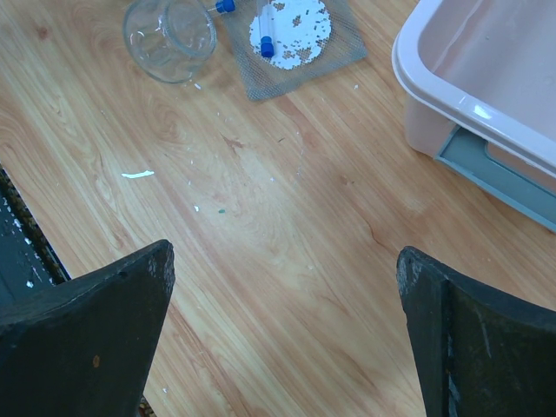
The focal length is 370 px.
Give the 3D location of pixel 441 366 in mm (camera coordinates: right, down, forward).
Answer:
(45, 43, 99)

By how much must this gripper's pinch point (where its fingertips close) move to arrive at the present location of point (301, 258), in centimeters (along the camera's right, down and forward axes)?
(1.9, 2.8, 18.5)

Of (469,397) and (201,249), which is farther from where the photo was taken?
(201,249)

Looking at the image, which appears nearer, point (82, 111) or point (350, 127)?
point (350, 127)

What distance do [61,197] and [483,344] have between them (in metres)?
0.41

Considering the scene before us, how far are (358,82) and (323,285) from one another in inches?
7.66

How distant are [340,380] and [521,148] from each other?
9.00 inches

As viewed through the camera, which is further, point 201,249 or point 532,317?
point 201,249

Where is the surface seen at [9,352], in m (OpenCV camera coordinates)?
(-0.047, 0.025, 0.067)

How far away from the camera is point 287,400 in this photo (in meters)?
0.32

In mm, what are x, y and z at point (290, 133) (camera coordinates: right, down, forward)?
(13, -72, 356)

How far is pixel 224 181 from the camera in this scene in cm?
35.9

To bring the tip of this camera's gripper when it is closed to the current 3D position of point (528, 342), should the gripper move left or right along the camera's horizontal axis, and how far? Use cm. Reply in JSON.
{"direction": "right", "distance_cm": 4.0}

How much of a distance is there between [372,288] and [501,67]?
0.24 meters

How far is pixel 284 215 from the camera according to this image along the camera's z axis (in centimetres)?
34.3

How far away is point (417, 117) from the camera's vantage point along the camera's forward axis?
0.861 feet

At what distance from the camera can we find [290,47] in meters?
0.37

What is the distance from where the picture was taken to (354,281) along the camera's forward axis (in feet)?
1.06

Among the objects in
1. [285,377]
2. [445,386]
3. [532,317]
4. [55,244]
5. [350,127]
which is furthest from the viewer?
[55,244]

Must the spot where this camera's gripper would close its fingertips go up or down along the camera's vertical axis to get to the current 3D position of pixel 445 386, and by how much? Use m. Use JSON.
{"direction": "down", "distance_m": 0.030}

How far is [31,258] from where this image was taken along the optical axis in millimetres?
379

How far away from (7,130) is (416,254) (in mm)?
450

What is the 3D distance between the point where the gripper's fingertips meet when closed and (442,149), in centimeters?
12.5

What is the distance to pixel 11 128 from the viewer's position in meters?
0.41

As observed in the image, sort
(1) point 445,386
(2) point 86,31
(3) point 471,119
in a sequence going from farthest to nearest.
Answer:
(2) point 86,31 > (3) point 471,119 > (1) point 445,386

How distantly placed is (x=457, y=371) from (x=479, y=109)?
0.15 m

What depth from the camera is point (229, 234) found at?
0.35 metres
